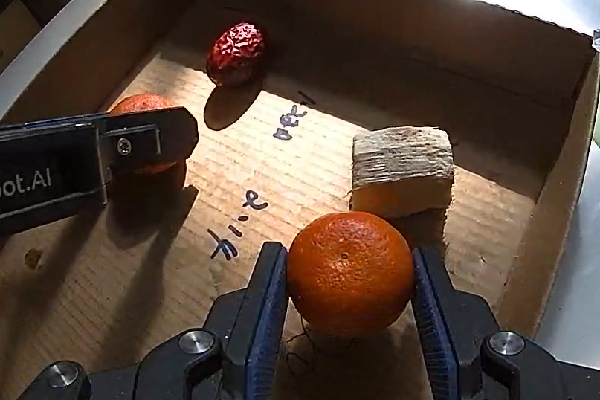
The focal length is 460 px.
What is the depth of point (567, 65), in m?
0.139
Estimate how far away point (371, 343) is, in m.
0.126
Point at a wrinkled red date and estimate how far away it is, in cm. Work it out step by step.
Location: (239, 50)
Edge pixels: (212, 80), (260, 32)
Span in the image = √((260 - 212)² + (80 - 32)²) = 68 px
Actual span ≈ 2.8 cm
Distance from the camera = focal length × actual span / span in the image = 460 × 2.8 / 68 = 18.9 cm
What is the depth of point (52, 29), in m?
0.208
